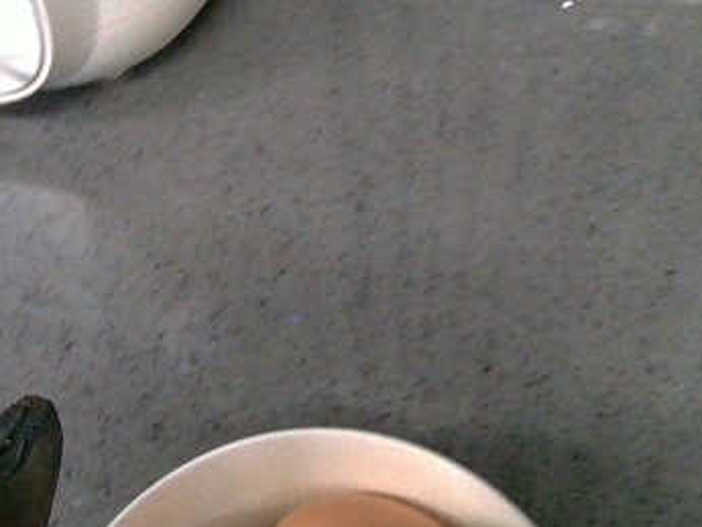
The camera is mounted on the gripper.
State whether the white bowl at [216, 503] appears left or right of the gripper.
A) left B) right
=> A
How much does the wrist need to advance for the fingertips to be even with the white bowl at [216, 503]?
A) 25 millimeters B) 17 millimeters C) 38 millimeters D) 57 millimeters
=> D
